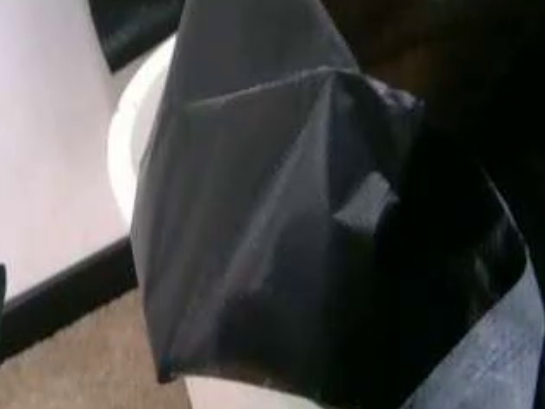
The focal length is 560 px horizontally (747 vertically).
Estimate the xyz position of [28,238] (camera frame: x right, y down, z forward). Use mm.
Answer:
(-248, 24, 539)

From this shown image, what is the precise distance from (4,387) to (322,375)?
523mm

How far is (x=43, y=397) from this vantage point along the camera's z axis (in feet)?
1.720

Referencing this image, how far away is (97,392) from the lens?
1.724 ft

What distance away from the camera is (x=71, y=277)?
57.7 cm

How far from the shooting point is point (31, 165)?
51.8 centimetres

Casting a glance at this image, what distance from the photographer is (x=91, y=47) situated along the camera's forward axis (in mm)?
517

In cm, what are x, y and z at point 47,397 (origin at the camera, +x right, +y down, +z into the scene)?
(-22.6, 14.6, 52.4)

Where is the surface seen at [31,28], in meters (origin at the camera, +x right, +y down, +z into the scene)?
(-0.212, -0.118, 0.480)

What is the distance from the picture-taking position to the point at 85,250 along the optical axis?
580 mm

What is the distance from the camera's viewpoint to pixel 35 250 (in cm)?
54.7

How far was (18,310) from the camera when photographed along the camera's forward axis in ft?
1.817

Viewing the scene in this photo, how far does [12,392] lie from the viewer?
1.739 ft
